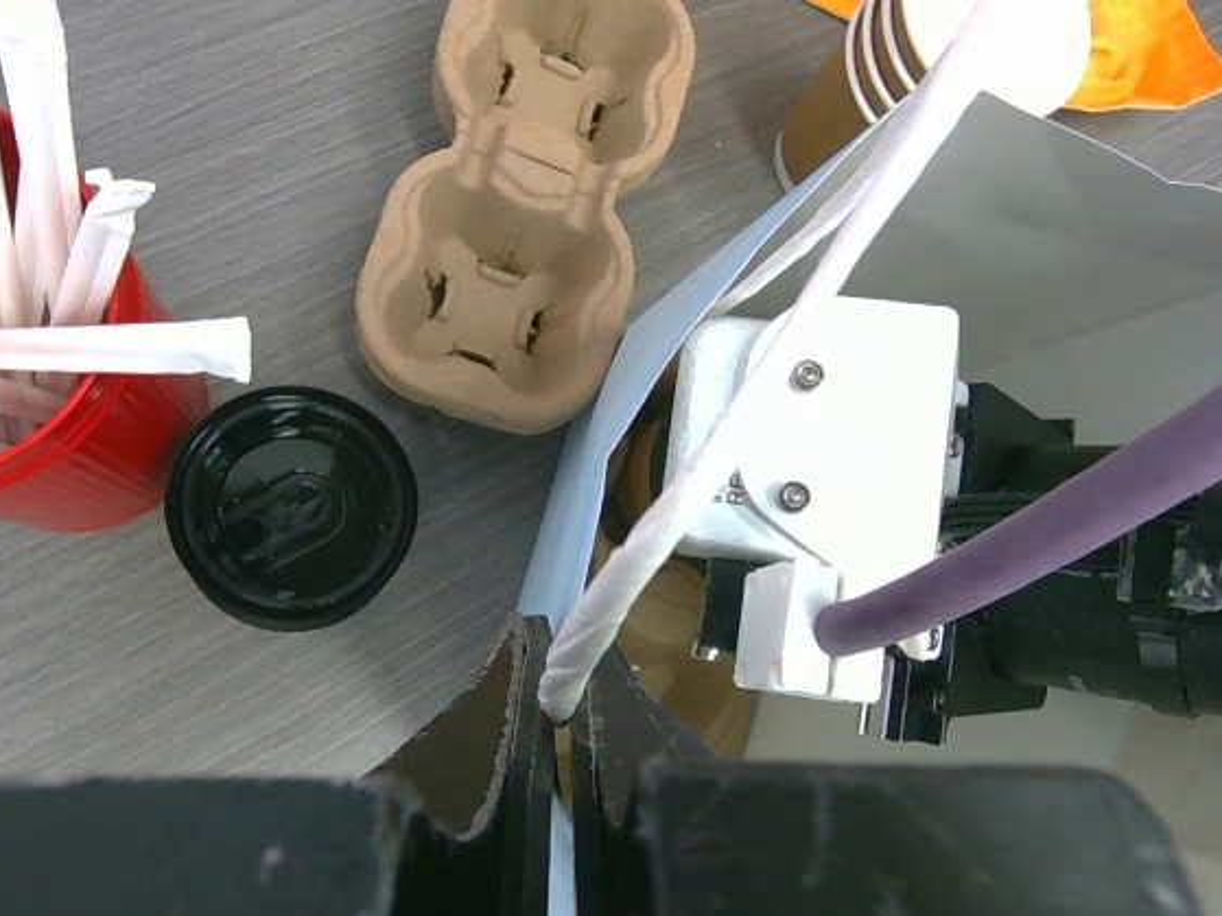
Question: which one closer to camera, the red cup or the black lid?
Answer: the red cup

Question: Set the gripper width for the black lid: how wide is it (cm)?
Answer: 8.6 cm

